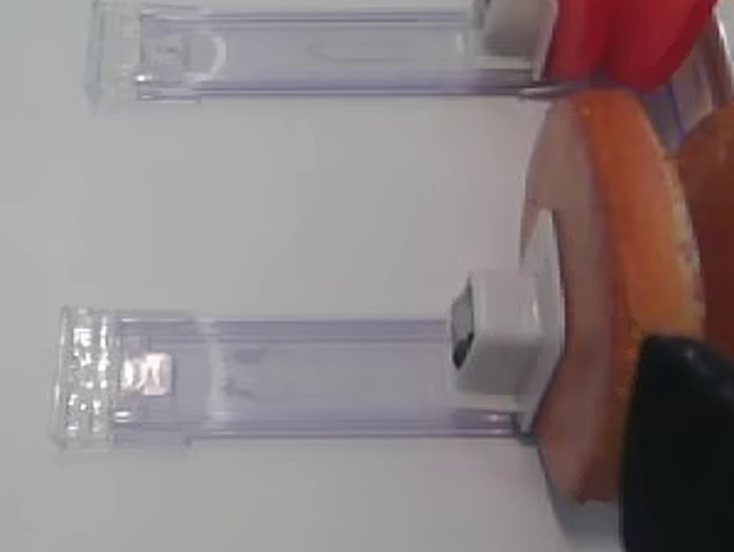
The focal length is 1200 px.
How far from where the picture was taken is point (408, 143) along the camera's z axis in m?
0.382

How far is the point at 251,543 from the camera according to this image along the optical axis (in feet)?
1.051

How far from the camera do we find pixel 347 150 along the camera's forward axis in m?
0.379

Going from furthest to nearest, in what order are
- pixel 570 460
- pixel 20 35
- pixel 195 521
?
pixel 20 35 > pixel 195 521 > pixel 570 460

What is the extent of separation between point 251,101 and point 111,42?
2.10 inches

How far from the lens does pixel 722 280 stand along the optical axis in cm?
30.2

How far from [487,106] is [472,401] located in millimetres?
106

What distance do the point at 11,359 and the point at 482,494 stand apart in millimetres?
134

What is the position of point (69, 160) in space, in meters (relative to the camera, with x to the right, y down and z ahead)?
(-0.093, -0.035, 0.370)

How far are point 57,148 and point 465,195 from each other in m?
0.129

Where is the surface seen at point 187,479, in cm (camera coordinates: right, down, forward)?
(-4.8, 5.3, 32.7)

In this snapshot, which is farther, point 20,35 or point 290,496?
point 20,35

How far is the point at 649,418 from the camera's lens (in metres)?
0.116

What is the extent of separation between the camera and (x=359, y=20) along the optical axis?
404 millimetres

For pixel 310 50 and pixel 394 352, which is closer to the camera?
pixel 394 352

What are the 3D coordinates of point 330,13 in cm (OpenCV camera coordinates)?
(-1.2, -8.9, 40.4)

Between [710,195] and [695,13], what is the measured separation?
58 mm

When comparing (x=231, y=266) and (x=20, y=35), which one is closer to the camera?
(x=231, y=266)

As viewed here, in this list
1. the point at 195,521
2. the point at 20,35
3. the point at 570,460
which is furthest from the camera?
the point at 20,35

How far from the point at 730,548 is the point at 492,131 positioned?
0.963ft

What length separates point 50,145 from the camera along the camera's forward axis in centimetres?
37.2

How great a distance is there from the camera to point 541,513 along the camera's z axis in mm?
330

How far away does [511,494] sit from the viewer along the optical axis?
1.089ft
